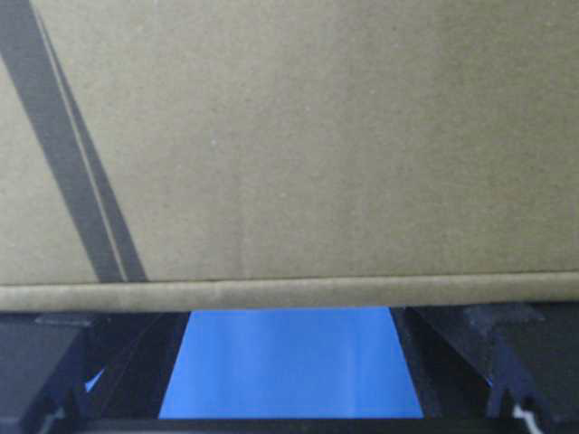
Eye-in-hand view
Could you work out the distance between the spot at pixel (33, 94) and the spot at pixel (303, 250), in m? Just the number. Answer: 0.044
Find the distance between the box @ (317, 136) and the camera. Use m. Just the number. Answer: 0.081
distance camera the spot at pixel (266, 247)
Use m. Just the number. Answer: 0.088
